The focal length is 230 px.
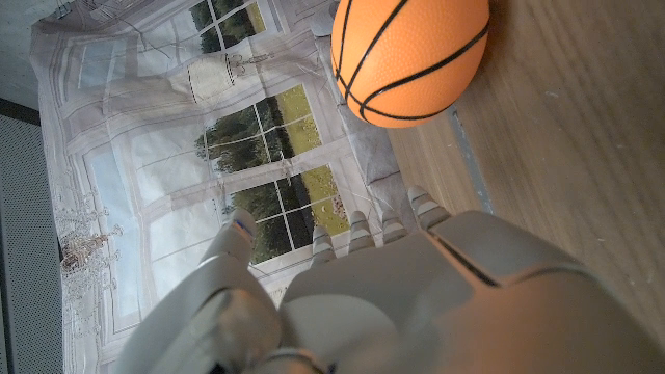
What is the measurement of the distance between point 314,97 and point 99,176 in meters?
0.533

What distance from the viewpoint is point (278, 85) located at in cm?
56.3

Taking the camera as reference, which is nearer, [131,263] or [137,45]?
[131,263]

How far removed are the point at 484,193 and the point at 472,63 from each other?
0.410 ft

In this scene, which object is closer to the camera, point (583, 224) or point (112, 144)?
point (583, 224)

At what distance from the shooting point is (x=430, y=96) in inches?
6.19

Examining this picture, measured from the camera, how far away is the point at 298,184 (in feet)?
1.678

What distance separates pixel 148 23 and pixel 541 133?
94.9cm

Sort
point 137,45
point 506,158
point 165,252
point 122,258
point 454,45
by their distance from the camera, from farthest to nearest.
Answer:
point 137,45, point 122,258, point 165,252, point 506,158, point 454,45

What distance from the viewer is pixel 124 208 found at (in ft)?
1.704

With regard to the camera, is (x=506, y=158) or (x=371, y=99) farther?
(x=506, y=158)

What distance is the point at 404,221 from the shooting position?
0.490 metres

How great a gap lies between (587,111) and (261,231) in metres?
0.455

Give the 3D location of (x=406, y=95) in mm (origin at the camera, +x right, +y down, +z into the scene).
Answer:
(53, -61, 156)

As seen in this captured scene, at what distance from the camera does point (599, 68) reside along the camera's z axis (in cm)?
11.2

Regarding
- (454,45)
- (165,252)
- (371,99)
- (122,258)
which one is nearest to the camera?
(454,45)

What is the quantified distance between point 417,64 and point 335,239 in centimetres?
37.3

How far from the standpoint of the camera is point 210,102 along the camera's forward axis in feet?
1.892

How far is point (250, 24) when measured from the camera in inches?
24.38

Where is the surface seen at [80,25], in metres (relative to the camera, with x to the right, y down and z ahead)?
(-0.745, -0.465, 0.698)

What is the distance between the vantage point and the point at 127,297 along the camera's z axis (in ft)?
1.613

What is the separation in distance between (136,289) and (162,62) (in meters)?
0.532

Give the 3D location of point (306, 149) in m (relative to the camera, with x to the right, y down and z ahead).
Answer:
(-0.050, -0.094, 0.534)
